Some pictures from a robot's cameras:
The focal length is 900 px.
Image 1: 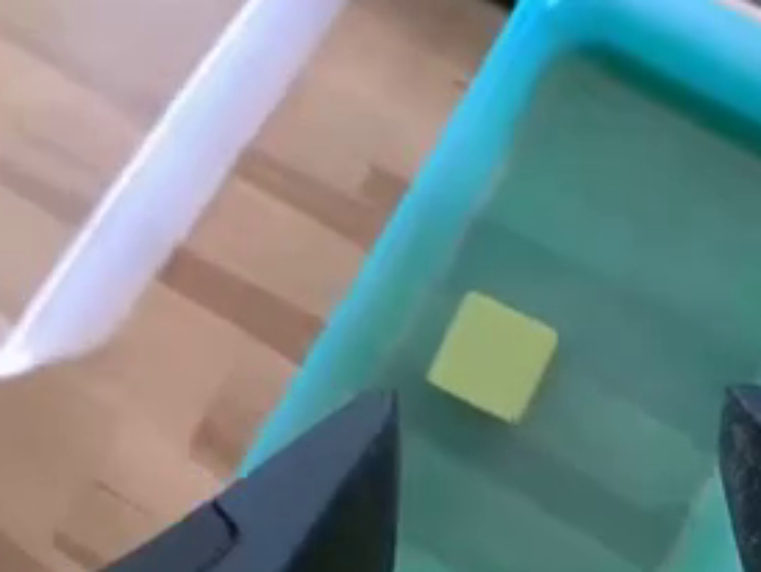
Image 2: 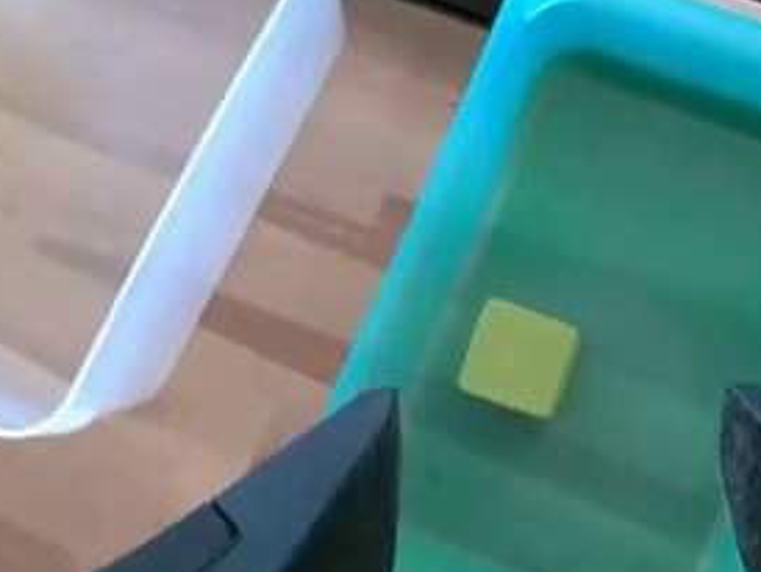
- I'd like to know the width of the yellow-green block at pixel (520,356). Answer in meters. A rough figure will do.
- 0.03m.
